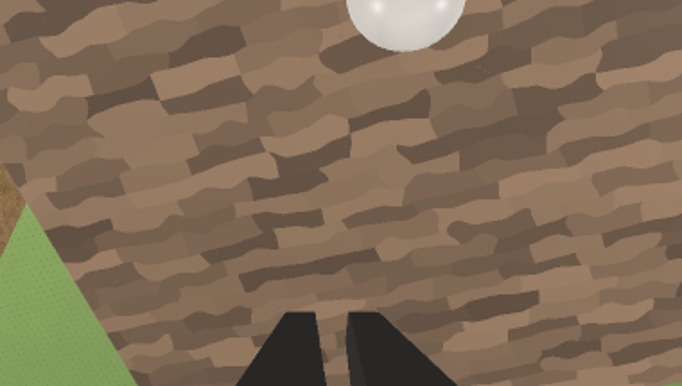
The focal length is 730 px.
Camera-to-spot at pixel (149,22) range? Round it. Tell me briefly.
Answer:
I'd say 15 in.
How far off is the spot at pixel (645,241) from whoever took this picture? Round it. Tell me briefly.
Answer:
19 in.
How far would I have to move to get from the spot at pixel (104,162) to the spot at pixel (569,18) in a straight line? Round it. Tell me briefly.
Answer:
Approximately 11 in.
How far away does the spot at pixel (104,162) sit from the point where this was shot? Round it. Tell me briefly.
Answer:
Close to 17 in.
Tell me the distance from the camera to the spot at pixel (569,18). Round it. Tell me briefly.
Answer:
16 in.
